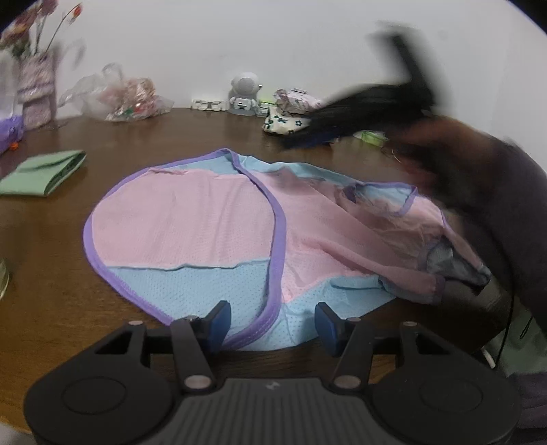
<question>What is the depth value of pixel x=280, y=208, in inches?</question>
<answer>Roughly 10.9 in.</answer>
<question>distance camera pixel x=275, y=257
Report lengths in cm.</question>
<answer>The depth is 21.4 cm.</answer>
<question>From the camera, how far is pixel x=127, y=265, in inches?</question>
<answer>Its depth is about 7.0 in.</answer>
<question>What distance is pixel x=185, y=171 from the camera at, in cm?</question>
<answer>About 30.2 cm from the camera.</answer>
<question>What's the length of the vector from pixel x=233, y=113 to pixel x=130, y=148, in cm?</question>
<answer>Around 38.6 cm.</answer>
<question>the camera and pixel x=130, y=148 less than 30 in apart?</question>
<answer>Yes</answer>
